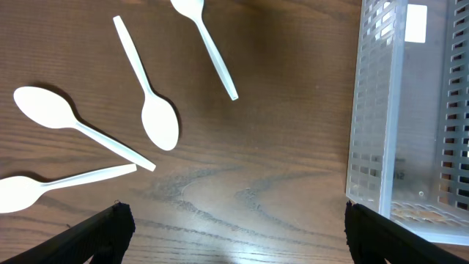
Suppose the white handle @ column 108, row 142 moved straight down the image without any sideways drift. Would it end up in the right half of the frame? no
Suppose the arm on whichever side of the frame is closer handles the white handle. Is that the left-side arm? yes
